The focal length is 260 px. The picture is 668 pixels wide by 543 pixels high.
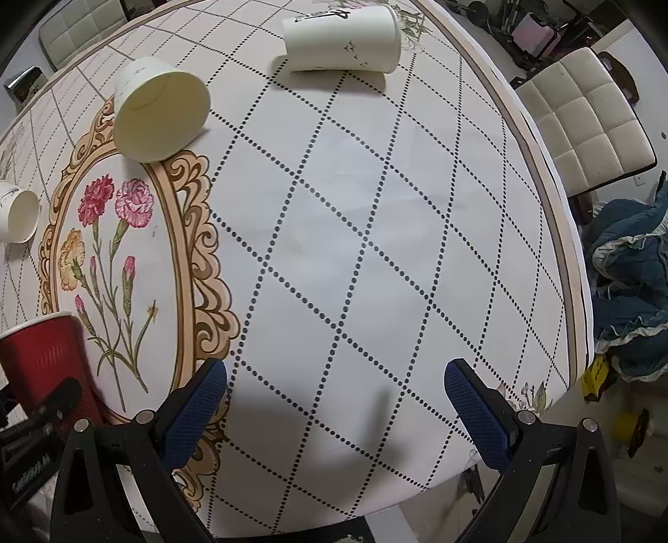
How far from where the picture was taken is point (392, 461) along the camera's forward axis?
0.526 ft

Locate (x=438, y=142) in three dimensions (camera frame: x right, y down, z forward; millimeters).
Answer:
(89, -112, 194)

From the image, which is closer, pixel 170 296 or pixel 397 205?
pixel 170 296

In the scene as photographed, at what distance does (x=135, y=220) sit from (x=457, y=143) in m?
0.273

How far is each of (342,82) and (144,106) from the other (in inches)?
6.32

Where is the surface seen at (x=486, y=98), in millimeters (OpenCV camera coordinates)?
(173, -200, 216)

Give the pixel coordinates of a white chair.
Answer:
(585, 119)

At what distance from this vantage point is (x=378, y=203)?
180mm

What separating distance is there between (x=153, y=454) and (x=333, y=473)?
0.157 m

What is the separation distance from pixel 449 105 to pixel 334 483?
0.346 m

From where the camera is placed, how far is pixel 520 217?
0.656 ft

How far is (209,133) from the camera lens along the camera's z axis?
0.169 meters

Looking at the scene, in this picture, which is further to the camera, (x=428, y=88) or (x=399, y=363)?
(x=428, y=88)

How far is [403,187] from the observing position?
18.4 centimetres

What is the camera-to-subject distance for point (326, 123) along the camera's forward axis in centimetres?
18.2

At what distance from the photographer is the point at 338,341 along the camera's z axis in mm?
166

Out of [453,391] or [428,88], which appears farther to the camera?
[428,88]

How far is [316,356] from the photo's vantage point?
0.163m
